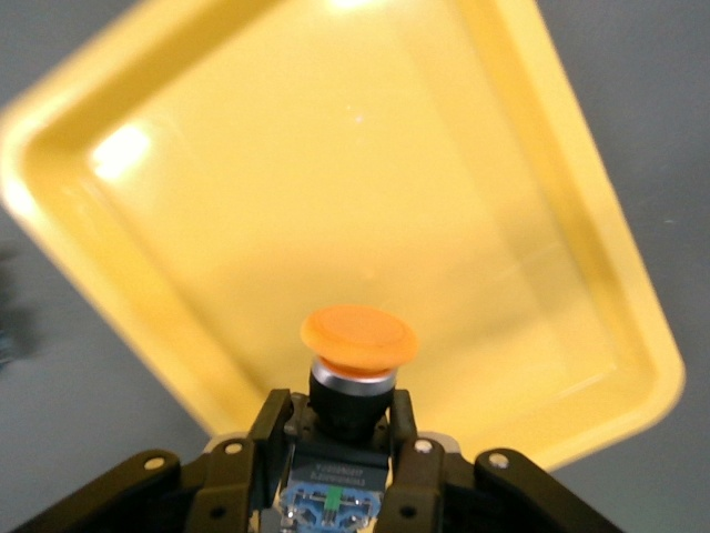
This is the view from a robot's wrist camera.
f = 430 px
Q: What would you say the width of the yellow button is?
A: about 37 mm
Q: whats closer to the camera the yellow button or the yellow tray
A: the yellow button
